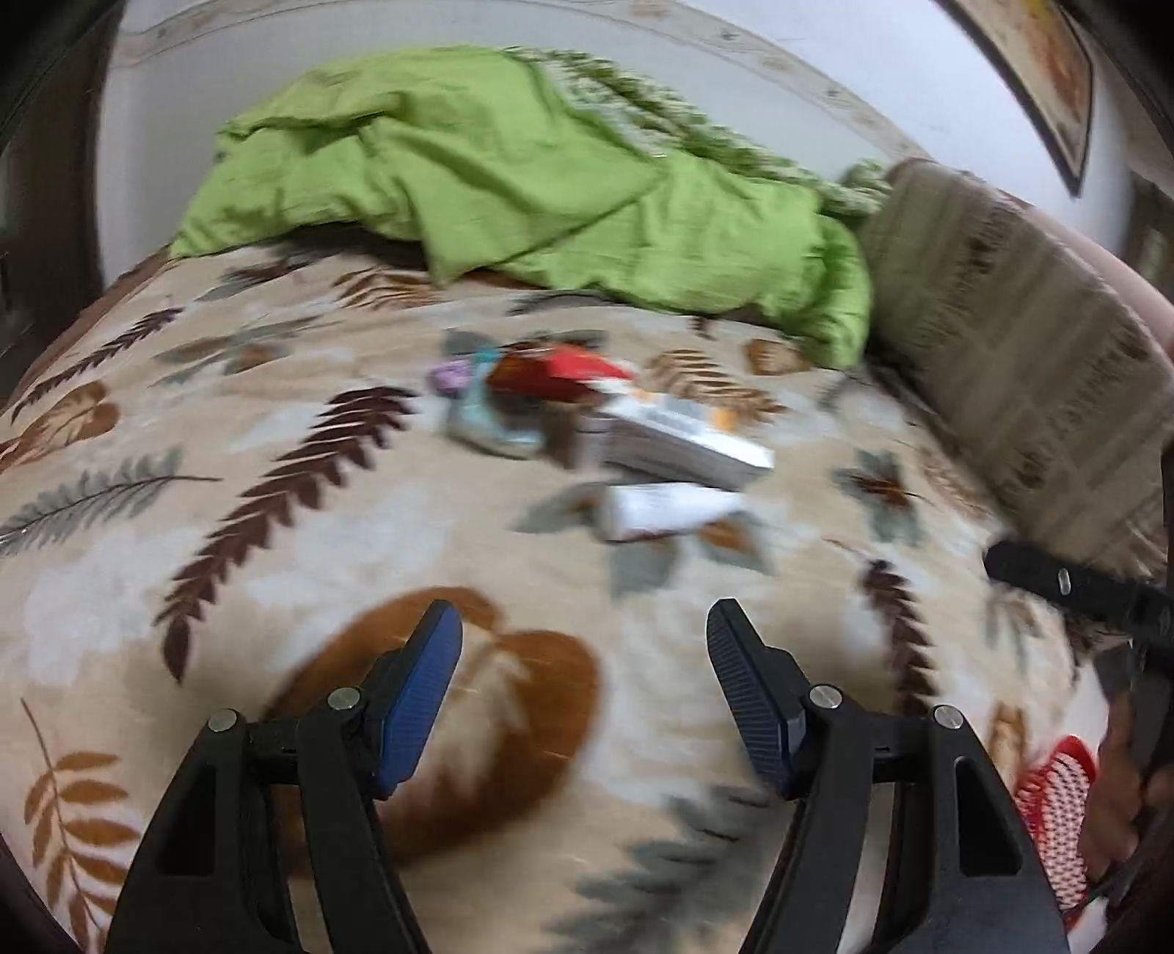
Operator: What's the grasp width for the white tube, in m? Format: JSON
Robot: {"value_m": 0.028}
